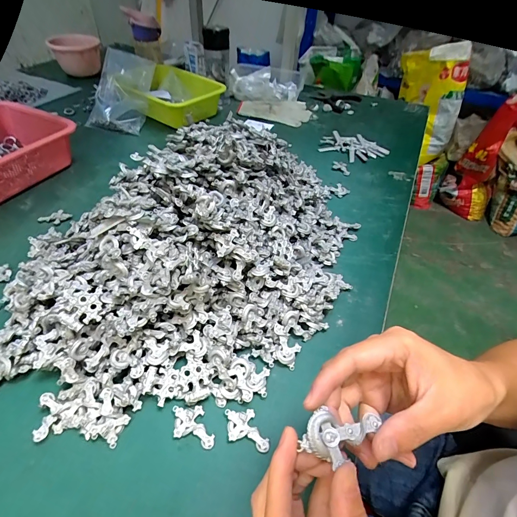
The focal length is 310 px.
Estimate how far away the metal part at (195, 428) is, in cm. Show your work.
Endpoints: (201, 406), (202, 447)
Real size ≈ 4.0 cm
Size in pixels = √((202 − 201)² + (447 − 406)²) = 41 px
Depth = focal length × real size / size in pixels = 310 × 4.0 / 41 = 30.2 cm
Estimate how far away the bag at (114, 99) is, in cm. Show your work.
Endpoints: (134, 54), (112, 130)
Real size ≈ 19.0 cm
Size in pixels = √((134 − 112)² + (130 − 54)²) = 79 px
Depth = focal length × real size / size in pixels = 310 × 19.0 / 79 = 74.6 cm
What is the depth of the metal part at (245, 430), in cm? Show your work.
Endpoints: (228, 439), (269, 439)
Real size ≈ 4.0 cm
Size in pixels = 269 − 228 = 41 px
Depth = focal length × real size / size in pixels = 310 × 4.0 / 41 = 30.2 cm
